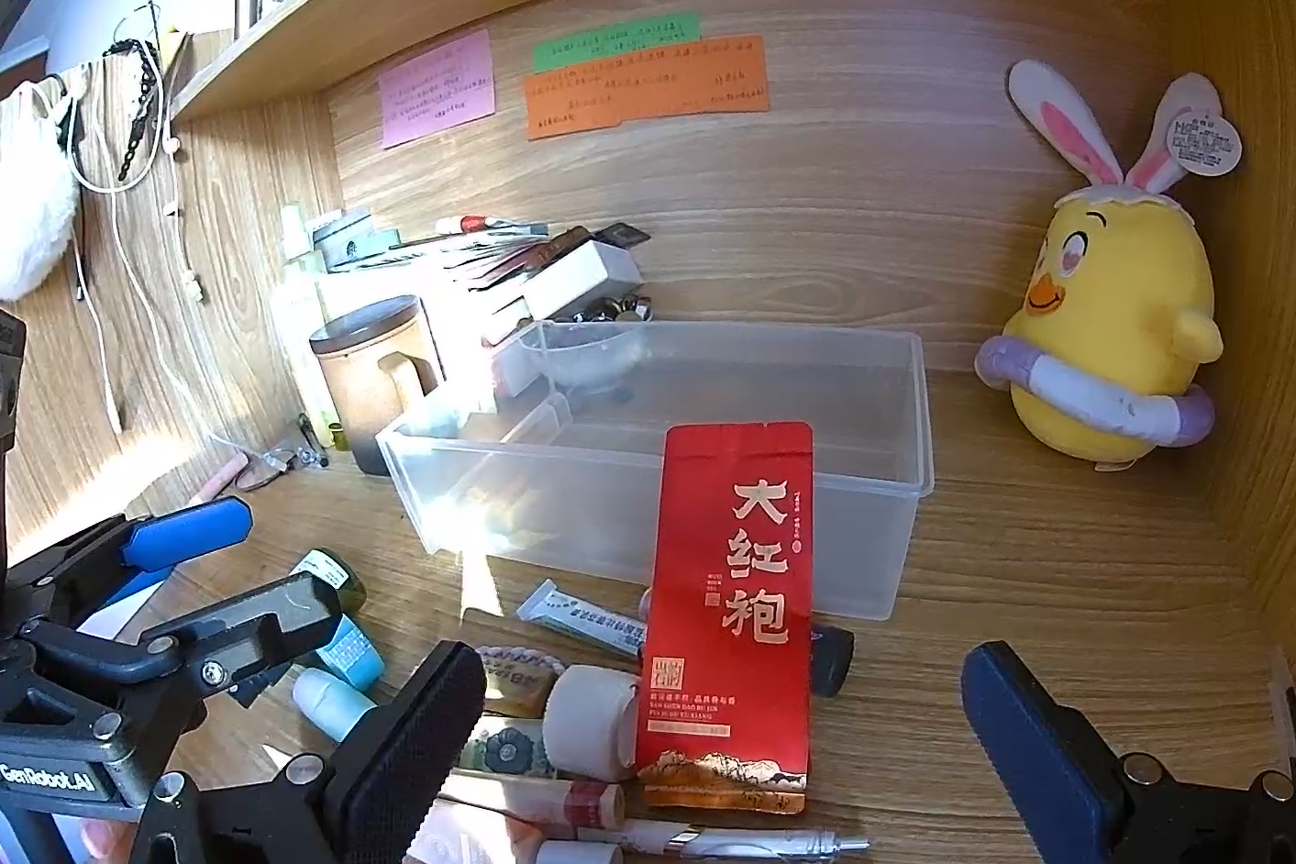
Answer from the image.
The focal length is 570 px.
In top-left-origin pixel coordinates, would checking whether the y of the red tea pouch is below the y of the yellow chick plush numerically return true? no
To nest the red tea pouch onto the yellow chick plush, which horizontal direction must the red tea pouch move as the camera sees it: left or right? right
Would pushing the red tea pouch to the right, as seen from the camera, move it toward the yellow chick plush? yes
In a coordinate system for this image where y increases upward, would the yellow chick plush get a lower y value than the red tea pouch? no
